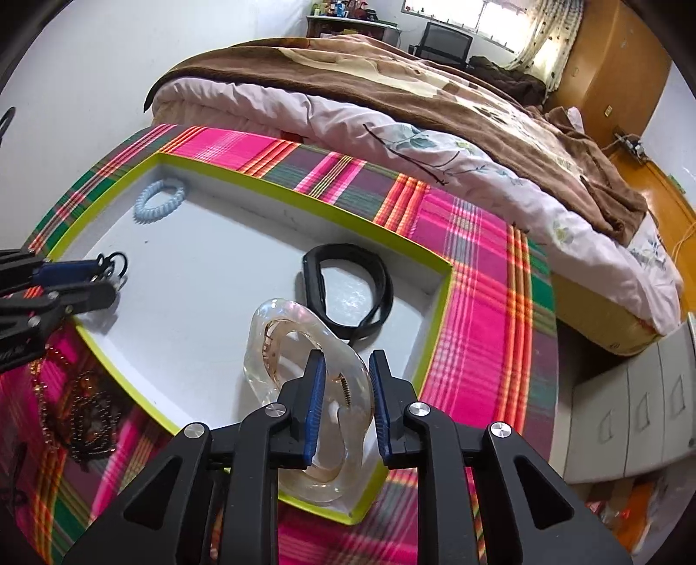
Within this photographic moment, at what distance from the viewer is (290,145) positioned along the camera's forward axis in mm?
257

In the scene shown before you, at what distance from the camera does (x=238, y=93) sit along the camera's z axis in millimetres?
453

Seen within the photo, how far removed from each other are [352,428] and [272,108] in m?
0.604

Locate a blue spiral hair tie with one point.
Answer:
(159, 200)

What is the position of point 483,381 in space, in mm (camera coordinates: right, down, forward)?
(91, 60, 154)

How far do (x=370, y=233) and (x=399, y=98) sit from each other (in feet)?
1.912

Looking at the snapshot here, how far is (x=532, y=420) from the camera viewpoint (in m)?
0.141

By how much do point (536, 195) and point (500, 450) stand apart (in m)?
0.555

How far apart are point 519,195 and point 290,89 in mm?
544

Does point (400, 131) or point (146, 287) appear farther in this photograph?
point (400, 131)

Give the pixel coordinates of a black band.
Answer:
(348,291)

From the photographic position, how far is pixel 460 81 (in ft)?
3.443

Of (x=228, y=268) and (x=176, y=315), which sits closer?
(x=176, y=315)

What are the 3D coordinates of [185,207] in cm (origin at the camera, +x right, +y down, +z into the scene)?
(-13.6, -7.1, 18.9)

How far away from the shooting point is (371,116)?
445 millimetres

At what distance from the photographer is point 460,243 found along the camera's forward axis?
0.710 ft

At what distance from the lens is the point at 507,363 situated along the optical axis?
16.3cm

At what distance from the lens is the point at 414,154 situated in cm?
43.5

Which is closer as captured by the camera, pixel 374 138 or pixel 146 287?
pixel 146 287
